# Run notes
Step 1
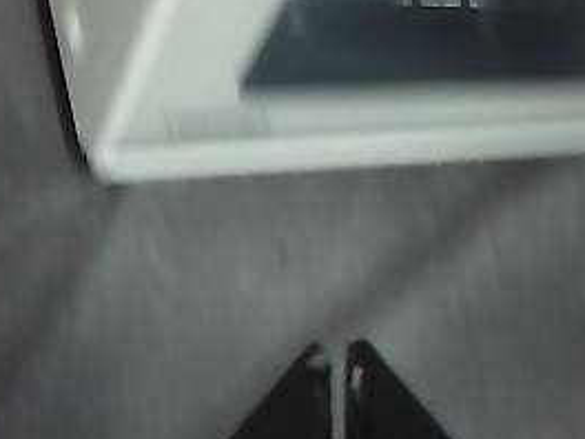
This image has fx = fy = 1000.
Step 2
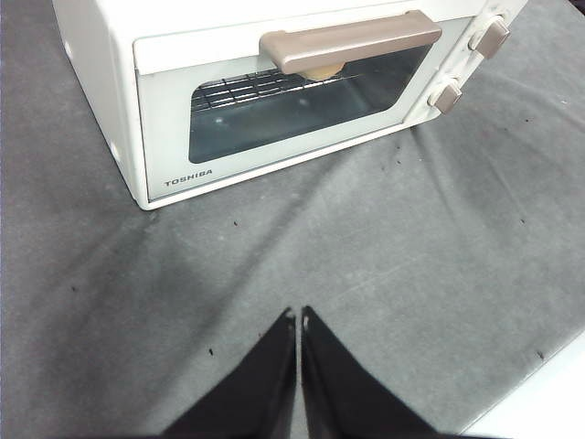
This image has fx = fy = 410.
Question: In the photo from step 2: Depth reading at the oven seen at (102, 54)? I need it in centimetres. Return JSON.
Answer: {"answer_cm": 25.0}

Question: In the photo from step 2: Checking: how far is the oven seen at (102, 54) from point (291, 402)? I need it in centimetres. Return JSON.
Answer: {"answer_cm": 23.4}

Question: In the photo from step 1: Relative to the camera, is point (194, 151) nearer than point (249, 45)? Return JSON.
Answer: {"answer": false}

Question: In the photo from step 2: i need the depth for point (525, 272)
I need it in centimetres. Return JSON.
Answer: {"answer_cm": 46.3}

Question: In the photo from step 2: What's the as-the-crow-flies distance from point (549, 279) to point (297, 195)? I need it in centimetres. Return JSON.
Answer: {"answer_cm": 29.8}

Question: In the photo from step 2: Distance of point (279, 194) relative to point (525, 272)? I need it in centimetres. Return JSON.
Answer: {"answer_cm": 28.5}

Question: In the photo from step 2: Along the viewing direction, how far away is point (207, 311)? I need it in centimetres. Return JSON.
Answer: {"answer_cm": 35.0}

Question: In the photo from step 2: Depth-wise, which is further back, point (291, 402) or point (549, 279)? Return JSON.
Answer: {"answer": "point (549, 279)"}

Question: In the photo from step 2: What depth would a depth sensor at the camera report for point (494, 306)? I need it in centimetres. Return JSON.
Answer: {"answer_cm": 42.8}

